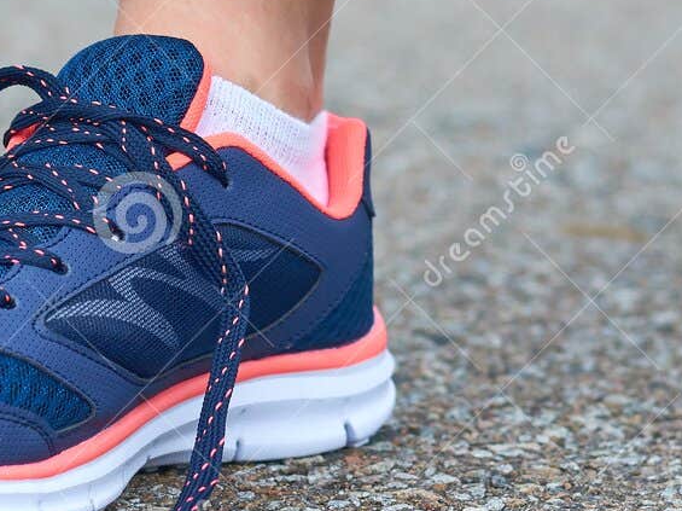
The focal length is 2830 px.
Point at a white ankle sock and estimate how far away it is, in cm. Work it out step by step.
Location: (270, 134)
Edge pixels: (208, 93), (331, 184)
Size in the image = √((331 − 208)² + (184 − 93)²) = 153 px
Physical size ≈ 5.3 cm
Depth = focal length × physical size ÷ size in the image = 2830 × 5.3 ÷ 153 = 98.0 cm
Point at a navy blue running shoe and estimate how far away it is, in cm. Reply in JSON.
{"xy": [68, 327], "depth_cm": 92.3}
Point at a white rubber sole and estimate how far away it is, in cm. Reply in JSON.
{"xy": [48, 498], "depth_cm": 90.5}
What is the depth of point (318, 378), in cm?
99.5
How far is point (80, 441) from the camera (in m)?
0.92
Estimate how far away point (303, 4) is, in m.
1.00
